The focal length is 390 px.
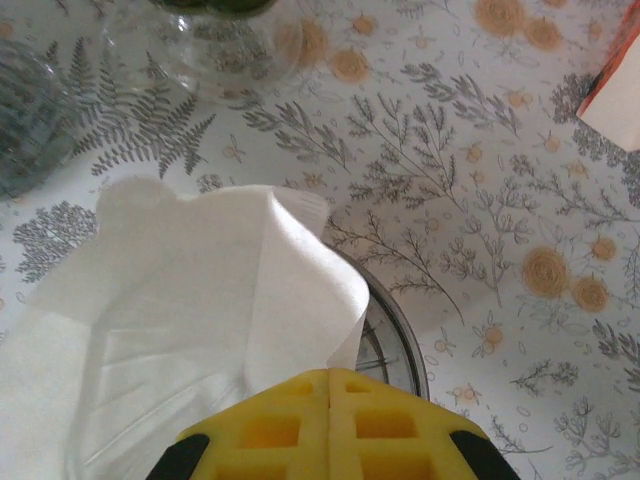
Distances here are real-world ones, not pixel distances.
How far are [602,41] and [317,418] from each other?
415 millimetres

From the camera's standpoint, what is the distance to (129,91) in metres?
0.28

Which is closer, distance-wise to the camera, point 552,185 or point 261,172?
point 261,172

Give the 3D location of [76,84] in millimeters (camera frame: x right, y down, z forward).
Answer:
(-176, -111, 276)

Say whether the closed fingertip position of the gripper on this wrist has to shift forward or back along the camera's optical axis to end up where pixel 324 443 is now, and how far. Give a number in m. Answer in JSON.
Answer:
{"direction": "back", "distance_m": 0.033}

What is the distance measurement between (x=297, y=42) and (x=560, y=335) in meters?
0.30

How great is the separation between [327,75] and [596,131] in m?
0.23

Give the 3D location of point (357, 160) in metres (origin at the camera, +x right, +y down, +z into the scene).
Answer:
(0.026, -0.060, 0.294)

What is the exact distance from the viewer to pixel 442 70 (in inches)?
12.33

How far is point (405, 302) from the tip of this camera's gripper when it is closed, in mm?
200

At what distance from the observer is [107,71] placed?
28.0cm

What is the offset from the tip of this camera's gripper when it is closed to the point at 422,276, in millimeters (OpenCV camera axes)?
(72, -8, 195)

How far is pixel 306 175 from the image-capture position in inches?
11.33

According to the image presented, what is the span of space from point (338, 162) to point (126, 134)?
6.03 inches

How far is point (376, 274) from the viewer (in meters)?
0.28

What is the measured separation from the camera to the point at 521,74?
0.32 m

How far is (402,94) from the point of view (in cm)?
30.6

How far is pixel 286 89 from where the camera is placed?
0.967 ft

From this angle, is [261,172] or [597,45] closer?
[261,172]

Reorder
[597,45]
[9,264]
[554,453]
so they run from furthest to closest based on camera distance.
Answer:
[597,45]
[554,453]
[9,264]

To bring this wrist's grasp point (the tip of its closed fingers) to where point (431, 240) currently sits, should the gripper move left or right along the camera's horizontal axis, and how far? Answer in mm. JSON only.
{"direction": "right", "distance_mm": 80}

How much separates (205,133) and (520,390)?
0.30m

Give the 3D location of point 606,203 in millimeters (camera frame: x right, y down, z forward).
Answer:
(232, -30, 316)

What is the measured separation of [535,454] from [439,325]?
11.7cm

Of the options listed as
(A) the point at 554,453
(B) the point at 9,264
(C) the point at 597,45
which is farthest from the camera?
(C) the point at 597,45

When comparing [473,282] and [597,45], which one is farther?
[597,45]

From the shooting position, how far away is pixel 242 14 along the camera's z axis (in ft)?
0.63
